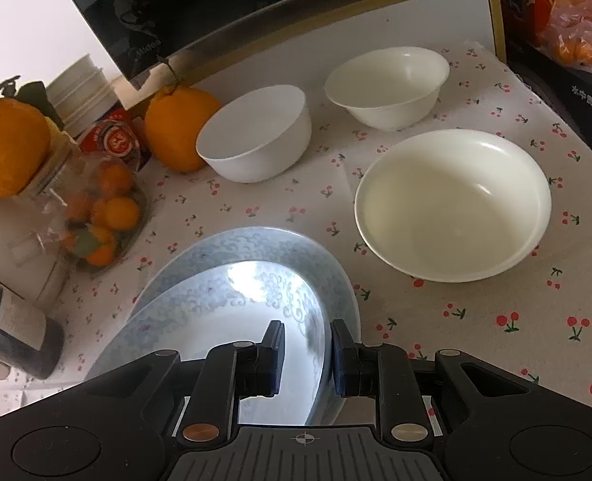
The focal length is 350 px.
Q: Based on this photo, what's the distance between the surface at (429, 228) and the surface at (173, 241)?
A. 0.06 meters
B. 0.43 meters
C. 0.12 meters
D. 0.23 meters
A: D
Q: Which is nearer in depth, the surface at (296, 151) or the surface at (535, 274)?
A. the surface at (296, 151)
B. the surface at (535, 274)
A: B
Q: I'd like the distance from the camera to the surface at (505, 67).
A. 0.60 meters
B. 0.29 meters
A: B
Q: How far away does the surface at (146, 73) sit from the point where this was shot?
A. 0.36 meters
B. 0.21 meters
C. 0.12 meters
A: A
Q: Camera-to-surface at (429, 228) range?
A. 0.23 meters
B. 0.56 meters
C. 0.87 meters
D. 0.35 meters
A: A
